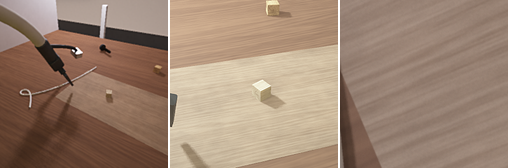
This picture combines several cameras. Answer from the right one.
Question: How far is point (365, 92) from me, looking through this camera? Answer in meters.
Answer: 0.15 meters

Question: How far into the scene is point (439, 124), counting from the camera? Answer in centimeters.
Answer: 15 centimeters

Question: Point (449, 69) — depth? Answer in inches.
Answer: 6 inches

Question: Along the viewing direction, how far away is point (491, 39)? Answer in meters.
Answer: 0.15 meters

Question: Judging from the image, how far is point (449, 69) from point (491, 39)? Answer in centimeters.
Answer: 2 centimeters

